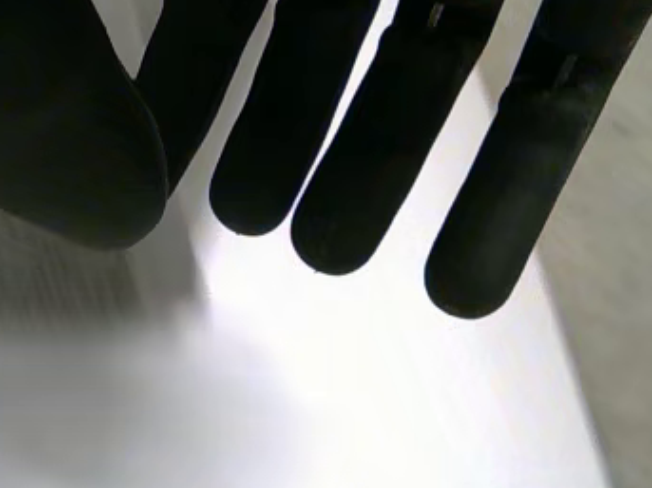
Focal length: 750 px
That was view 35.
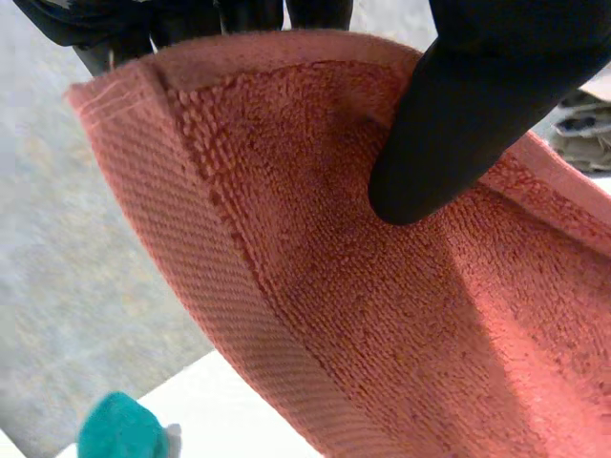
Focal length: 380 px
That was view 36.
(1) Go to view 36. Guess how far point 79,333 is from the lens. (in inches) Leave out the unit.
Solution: 24.4
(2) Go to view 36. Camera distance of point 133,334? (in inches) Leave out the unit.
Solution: 25.5
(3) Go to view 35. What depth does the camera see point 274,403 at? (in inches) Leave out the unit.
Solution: 11.0
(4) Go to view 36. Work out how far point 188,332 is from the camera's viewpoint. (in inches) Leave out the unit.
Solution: 26.8
